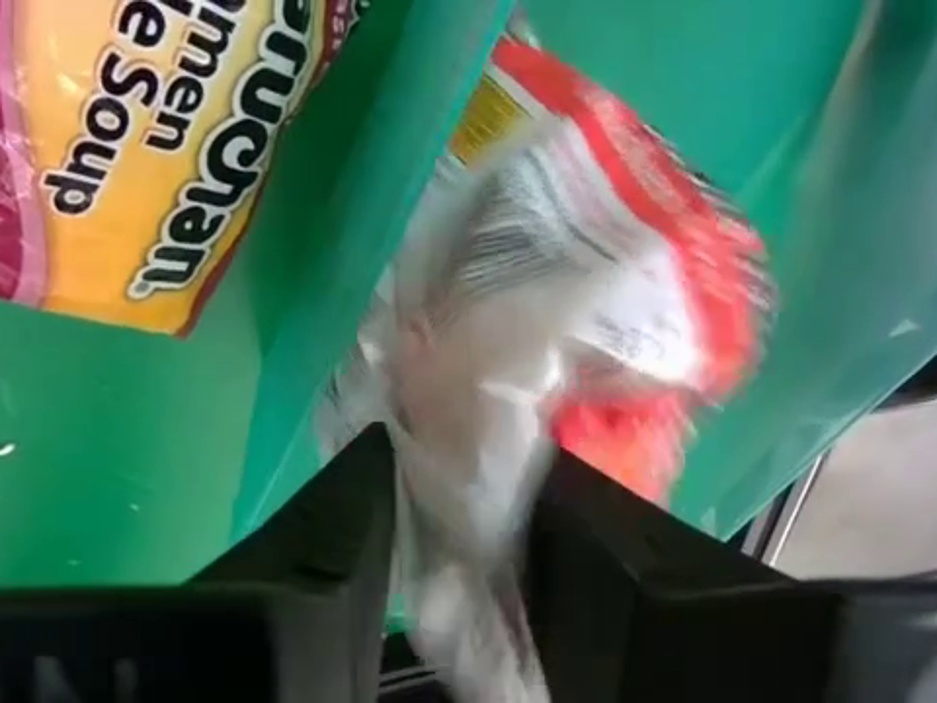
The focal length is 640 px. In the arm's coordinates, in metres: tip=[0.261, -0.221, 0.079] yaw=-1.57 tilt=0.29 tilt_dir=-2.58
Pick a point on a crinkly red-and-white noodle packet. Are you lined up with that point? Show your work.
Crinkly red-and-white noodle packet: at (559, 330)
Spot straight below the gripper: (465, 457)
Gap right in the picture ≈ 0.010 m
Gap up in the picture ≈ 0.029 m
Picture right, in the arm's axes = (cos(yaw), sin(yaw)) = (cos(-1.57), sin(-1.57)) = (0.001, -1.000)
Picture up, in the arm's axes = (-sin(yaw), cos(yaw)) = (1.000, 0.001)
Move = gap right × picture right + gap up × picture up = 0.010 × (0.001, -1.000) + 0.029 × (1.000, 0.001) = (0.029, -0.010) m
New position = tip + move = (0.261, -0.221) + (0.029, -0.010) = (0.290, -0.231) m
Distance to move = √(0.029² + (-0.010)²) = 0.031 m
Lined up (within 0.02 m)? 0.031 ≥ 0.02, so no
